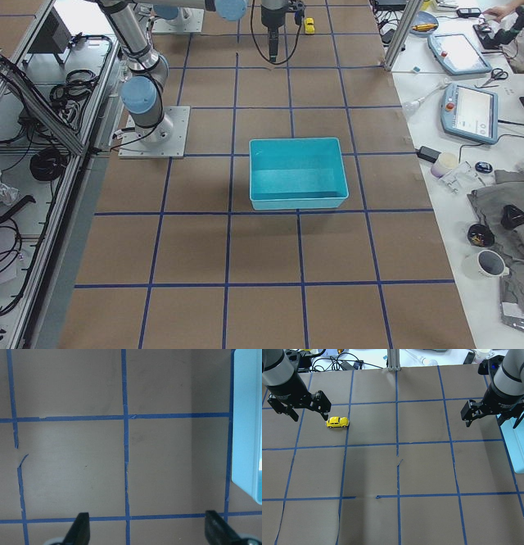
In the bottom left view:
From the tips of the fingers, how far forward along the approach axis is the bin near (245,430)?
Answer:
23 centimeters.
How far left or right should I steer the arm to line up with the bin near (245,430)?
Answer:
Right by 22 centimeters.
